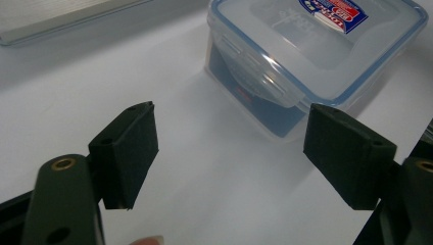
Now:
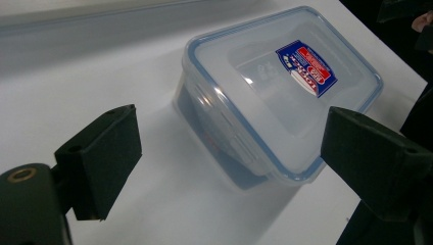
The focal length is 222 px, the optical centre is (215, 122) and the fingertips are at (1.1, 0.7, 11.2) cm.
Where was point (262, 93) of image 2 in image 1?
[286, 34]
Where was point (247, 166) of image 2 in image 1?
[278, 102]
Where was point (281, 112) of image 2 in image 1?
[307, 49]
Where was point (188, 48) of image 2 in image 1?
[211, 4]
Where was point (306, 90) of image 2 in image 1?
[333, 28]
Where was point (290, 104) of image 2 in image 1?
[316, 41]
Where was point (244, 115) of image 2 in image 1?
[269, 54]
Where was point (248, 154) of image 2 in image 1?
[277, 88]
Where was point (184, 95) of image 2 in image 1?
[213, 53]
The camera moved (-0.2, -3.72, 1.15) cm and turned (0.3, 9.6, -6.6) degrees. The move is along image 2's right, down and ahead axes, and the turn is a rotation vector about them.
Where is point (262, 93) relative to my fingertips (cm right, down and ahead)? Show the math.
Same point in image 1: (286, 34)
Lens distortion: small
Corrected for the turn = (286, 34) rotated by (-0.3, -9.6, 6.6) degrees = (256, 45)
Parallax in y = 45 - 93 = -48 px
Pixels from centre = 45 - 122 = -77 px
Depth = (focal length * move down - pixels from centre * move ahead) / parallax = (222 * (-3.72) - (-77) * 1.15) / (-48) = (-825.84 - (-88.55)) / (-48) = -737.29 / (-48) = 15.4 cm
Right of the camera = (x - centre x) * depth / focal length = (262 - 215) * 15.4 / 222 = 3.3 cm
Down from the camera = (y - centre y) * depth / focal length = (93 - 122) * 15.4 / 222 = -2.0 cm
Offset = (right, down, depth) - fingertips = (3.3, -2.0, 15.4) - (1.1, 0.7, 11.2) = (2.2, -2.7, 4.2) cm
Between the fingers? no
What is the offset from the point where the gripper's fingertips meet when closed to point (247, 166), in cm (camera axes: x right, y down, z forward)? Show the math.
Same point in image 1: (278, 102)
Lens distortion: small
Corrected for the turn = (278, 102) rotated by (-0.3, -9.6, 6.6) degrees = (241, 109)
Parallax in y = 109 - 166 = -57 px
Pixels from centre = 109 - 122 = -13 px
Depth = (focal length * move down - pixels from centre * move ahead) / parallax = (222 * (-3.72) - (-13) * 1.15) / (-57) = (-825.84 - (-14.95)) / (-57) = -810.89 / (-57) = 14.2 cm
Right of the camera = (x - centre x) * depth / focal length = (247 - 215) * 14.2 / 222 = 2.0 cm
Down from the camera = (y - centre y) * depth / focal length = (166 - 122) * 14.2 / 222 = 2.8 cm
Offset = (right, down, depth) - fingertips = (2.0, 2.8, 14.2) - (1.1, 0.7, 11.2) = (0.9, 2.1, 3.0) cm
Between the fingers? no
